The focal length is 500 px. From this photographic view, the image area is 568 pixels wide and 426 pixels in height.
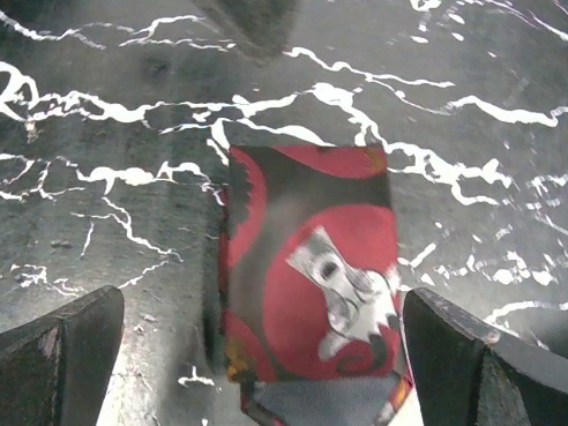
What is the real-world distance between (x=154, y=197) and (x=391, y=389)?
0.474 ft

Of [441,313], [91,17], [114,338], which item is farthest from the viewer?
[91,17]

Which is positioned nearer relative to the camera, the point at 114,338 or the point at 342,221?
the point at 114,338

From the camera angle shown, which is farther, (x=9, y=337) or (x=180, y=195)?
(x=180, y=195)

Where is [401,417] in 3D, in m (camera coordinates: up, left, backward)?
(-0.098, -0.056, -0.234)

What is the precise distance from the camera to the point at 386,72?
0.280 m

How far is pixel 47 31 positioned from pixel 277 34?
16.2cm

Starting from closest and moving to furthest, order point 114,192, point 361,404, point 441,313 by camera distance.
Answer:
point 441,313 < point 361,404 < point 114,192

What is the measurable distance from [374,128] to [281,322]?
0.132 metres

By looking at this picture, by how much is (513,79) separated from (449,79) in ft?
0.128

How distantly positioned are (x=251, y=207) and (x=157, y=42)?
12.7 cm

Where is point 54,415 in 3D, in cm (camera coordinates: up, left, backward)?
(-4.3, 4.9, -10.4)

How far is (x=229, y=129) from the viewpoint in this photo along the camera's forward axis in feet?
0.852

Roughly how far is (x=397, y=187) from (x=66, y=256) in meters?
0.168

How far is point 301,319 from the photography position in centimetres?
18.1

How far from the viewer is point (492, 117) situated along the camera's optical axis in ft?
0.921

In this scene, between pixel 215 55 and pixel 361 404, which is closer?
pixel 361 404

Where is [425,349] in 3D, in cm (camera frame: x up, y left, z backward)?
(-3.5, -3.6, -12.6)

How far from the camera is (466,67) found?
287 mm

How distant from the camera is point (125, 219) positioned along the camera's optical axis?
0.241m

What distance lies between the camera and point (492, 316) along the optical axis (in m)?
0.252

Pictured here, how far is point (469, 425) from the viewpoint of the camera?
3.82 inches

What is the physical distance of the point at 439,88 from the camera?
28.1cm
